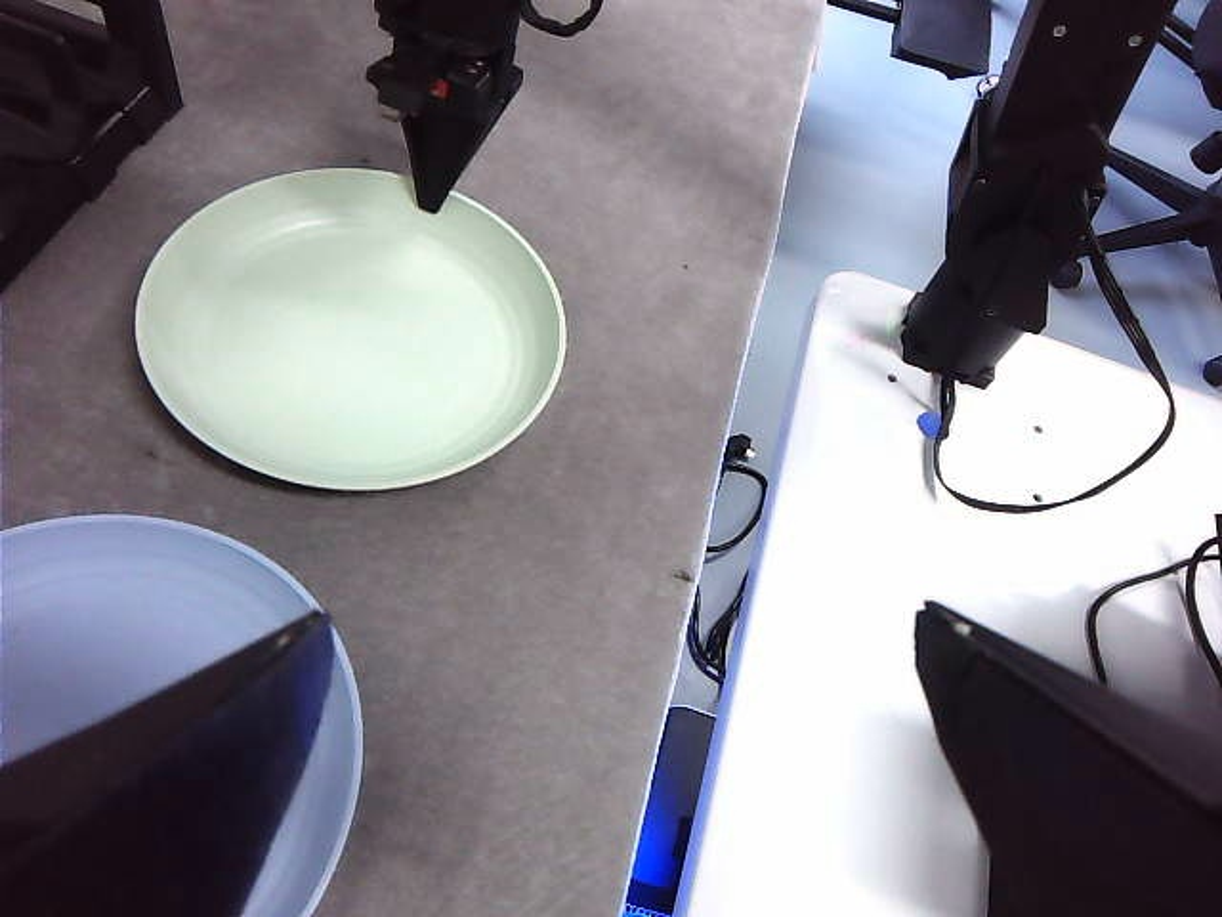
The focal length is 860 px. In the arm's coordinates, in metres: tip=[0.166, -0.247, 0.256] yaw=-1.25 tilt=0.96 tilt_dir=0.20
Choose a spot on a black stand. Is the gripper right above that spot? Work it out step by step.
Black stand: at (993, 230)
Where the gripper would land: (517, 881)
Gap right in the picture ≈ 0.213 m
Gap up in the picture ≈ 0.291 m
Picture right, in the arm's axes = (cos(yaw), sin(yaw)) = (cos(-1.25), sin(-1.25)) = (0.315, -0.949)
Picture up, in the arm's axes = (-sin(yaw), cos(yaw)) = (0.949, 0.315)
Move = gap right × picture right + gap up × picture up = 0.213 × (0.315, -0.949) + 0.291 × (0.949, 0.315) = (0.343, -0.110) m
Target = tip + move = (0.166, -0.247) + (0.343, -0.110) = (0.509, -0.357) m
Distance to move = √(0.343² + (-0.110)²) = 0.360 m
Lined up (within 0.02 m)? 0.360 ≥ 0.02, so no
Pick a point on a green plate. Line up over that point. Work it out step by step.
Green plate: at (344, 325)
Where the gripper would land: (517, 881)
Gap right in the picture ≈ -0.108 m
Gap up in the picture ≈ 0.257 m
Picture right, in the arm's axes = (cos(yaw), sin(yaw)) = (cos(-1.25), sin(-1.25)) = (0.315, -0.949)
Picture up, in the arm's axes = (-sin(yaw), cos(yaw)) = (0.949, 0.315)
Move = gap right × picture right + gap up × picture up = -0.108 × (0.315, -0.949) + 0.257 × (0.949, 0.315) = (0.210, 0.183) m
Target = tip + move = (0.166, -0.247) + (0.210, 0.183) = (0.376, -0.064) m
Distance to move = √(0.210² + 0.183²) = 0.279 m
Lined up before the move (within 0.02 m)? 0.279 ≥ 0.02, so no
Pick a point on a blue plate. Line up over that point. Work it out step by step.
Blue plate: at (117, 631)
Where the gripper would land: (517, 881)
Gap right in the picture ≈ -0.165 m
Gap up in the picture ≈ 0.084 m
Picture right, in the arm's axes = (cos(yaw), sin(yaw)) = (cos(-1.25), sin(-1.25)) = (0.315, -0.949)
Picture up, in the arm's axes = (-sin(yaw), cos(yaw)) = (0.949, 0.315)
Move = gap right × picture right + gap up × picture up = -0.165 × (0.315, -0.949) + 0.084 × (0.949, 0.315) = (0.028, 0.183) m
Target = tip + move = (0.166, -0.247) + (0.028, 0.183) = (0.194, -0.064) m
Distance to move = √(0.028² + 0.183²) = 0.185 m
Lined up before the move (within 0.02 m)? 0.185 ≥ 0.02, so no
